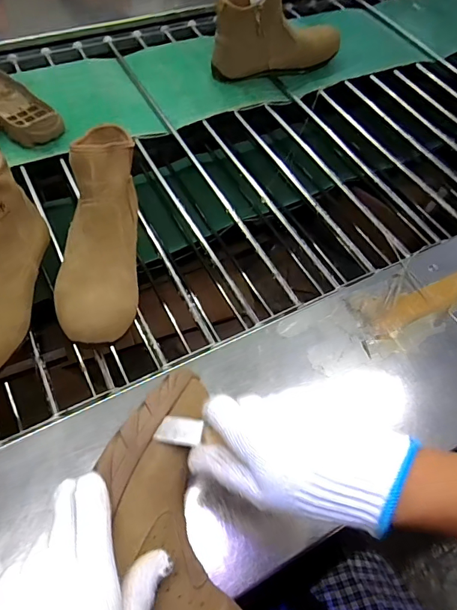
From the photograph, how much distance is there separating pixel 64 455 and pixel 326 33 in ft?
3.01

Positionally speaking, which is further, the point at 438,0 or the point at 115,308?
the point at 438,0

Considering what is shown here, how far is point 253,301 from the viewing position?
3.459ft

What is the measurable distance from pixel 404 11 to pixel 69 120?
95.3 cm

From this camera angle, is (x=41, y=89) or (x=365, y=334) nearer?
(x=365, y=334)

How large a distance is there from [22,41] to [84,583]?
1.04m

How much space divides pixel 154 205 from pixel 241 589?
2.789 feet

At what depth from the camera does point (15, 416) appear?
2.612 ft

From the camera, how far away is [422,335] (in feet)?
1.81

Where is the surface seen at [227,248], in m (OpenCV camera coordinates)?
(-0.002, -0.142, 1.080)

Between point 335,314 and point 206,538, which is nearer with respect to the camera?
point 206,538

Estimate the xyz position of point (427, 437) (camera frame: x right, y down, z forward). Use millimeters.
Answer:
(224, 150, 476)

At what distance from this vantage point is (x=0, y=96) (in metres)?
0.81

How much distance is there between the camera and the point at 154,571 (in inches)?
12.31

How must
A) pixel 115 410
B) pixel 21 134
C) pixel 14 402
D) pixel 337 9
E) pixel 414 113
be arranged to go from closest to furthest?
pixel 115 410 → pixel 21 134 → pixel 14 402 → pixel 414 113 → pixel 337 9

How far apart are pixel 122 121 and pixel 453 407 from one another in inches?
28.40

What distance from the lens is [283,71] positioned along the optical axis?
91.6cm

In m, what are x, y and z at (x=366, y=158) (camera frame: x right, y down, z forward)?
(0.278, -0.294, 0.866)

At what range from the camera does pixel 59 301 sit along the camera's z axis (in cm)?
52.4

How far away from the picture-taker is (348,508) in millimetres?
278

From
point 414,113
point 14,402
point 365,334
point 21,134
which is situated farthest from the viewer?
point 414,113

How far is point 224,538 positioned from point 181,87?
82.9 cm

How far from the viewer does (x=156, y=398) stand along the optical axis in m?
0.37
